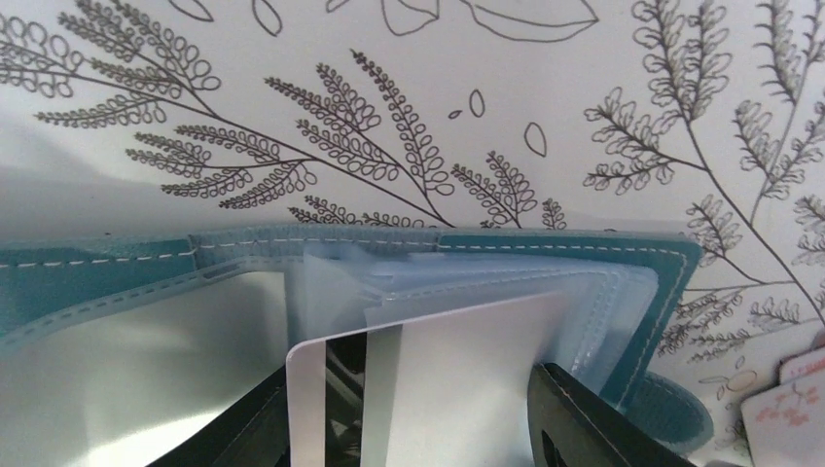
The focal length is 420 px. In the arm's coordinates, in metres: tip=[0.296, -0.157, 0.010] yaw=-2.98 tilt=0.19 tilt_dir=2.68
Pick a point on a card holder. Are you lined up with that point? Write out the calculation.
Card holder: pixel (73, 282)
Spot straight below the gripper: (422, 384)
Gap right in the image ≈ -0.059 m
Gap up in the image ≈ 0.036 m
Image right, in the arm's axes = (cos(yaw), sin(yaw)) = (cos(-2.98), sin(-2.98)) = (-0.987, -0.161)
Image up, in the arm's axes = (-sin(yaw), cos(yaw)) = (0.161, -0.987)
Move = gap right × image right + gap up × image up = -0.059 × (-0.987, -0.161) + 0.036 × (0.161, -0.987) = (0.064, -0.026) m
New position = tip + move = (0.296, -0.157) + (0.064, -0.026) = (0.360, -0.183) m
Length of the move = √(0.064² + (-0.026)²) = 0.069 m
Lined up (within 0.02 m)? 0.069 ≥ 0.02, so no
